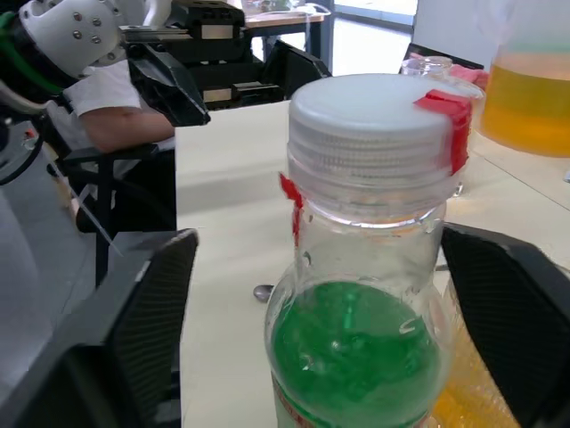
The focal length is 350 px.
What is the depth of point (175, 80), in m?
0.17
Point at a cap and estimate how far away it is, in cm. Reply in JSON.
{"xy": [369, 153], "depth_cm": 6.2}
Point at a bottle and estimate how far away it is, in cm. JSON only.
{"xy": [369, 227], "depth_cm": 7.4}
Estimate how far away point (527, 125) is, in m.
0.45
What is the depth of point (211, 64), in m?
0.23
